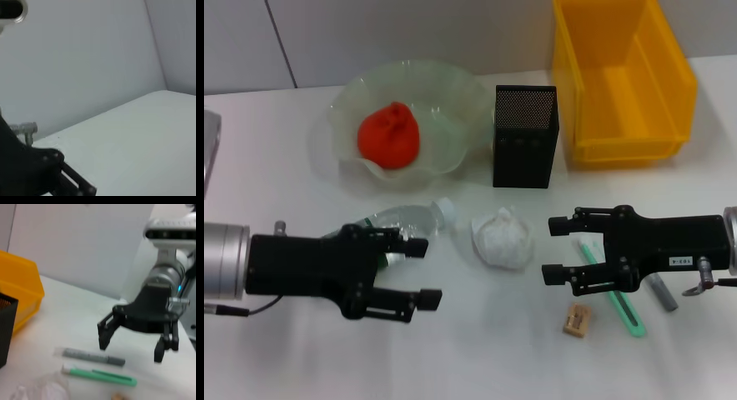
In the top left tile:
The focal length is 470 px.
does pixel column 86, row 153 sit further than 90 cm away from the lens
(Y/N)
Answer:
N
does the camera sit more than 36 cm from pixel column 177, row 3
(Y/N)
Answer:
Y
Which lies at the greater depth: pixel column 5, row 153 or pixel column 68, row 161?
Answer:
pixel column 68, row 161
